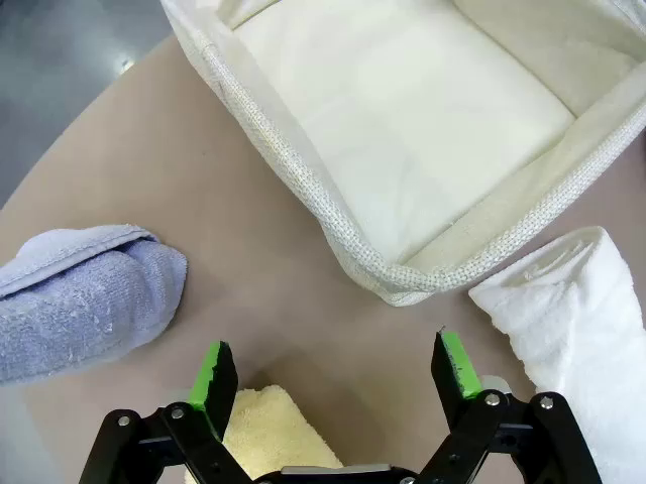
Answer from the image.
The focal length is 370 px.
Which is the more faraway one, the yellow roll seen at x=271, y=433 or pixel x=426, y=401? It's pixel x=426, y=401.
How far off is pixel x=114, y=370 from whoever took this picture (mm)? That's 265 millimeters.
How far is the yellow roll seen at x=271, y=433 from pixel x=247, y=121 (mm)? Around 168 millimeters, point to point.
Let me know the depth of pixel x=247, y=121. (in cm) Roughly 12.9 centimeters from the viewpoint.
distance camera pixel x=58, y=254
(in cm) It's about 15.6 centimeters away.
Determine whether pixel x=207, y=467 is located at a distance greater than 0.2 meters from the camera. No
